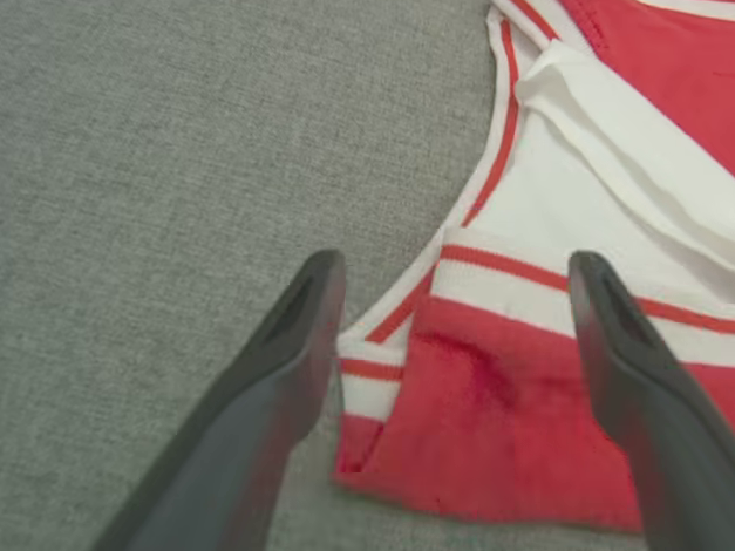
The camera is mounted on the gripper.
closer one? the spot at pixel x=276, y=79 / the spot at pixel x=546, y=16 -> The spot at pixel x=276, y=79
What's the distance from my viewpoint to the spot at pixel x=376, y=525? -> 12.0 cm
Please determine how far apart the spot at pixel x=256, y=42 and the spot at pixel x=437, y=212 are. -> 7.7 cm
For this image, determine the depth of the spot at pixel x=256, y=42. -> 17.4 cm
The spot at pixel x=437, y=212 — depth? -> 15.5 cm
